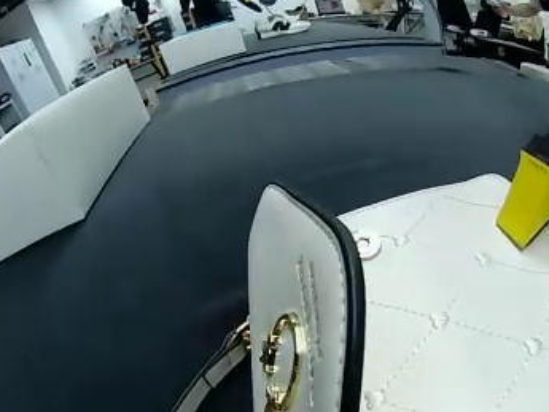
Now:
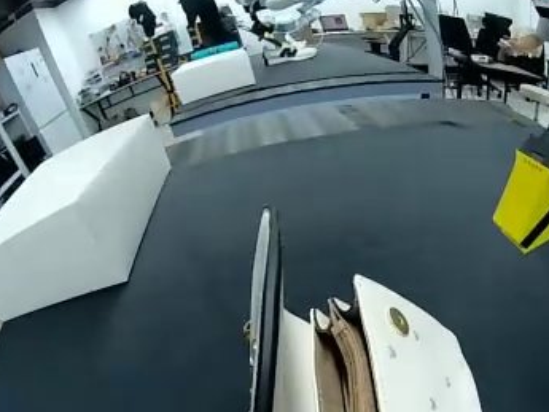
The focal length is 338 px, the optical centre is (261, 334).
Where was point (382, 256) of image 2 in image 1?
[381, 168]
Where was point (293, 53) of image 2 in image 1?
[286, 26]
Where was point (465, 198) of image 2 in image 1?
[472, 124]
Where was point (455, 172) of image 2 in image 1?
[459, 105]
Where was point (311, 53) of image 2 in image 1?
[304, 26]
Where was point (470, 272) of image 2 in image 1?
hidden
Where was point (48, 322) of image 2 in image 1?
[4, 274]
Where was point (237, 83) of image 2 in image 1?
[227, 52]
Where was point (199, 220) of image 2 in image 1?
[171, 155]
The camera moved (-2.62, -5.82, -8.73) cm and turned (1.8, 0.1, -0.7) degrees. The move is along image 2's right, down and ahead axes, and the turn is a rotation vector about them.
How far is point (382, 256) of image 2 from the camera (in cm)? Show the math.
Same point in image 1: (381, 168)
Lens distortion: too large to triangulate
Depth: about 37.6 cm
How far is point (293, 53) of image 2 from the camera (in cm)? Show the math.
Same point in image 1: (286, 26)
Lens distortion: too large to triangulate
Depth: about 141.9 cm
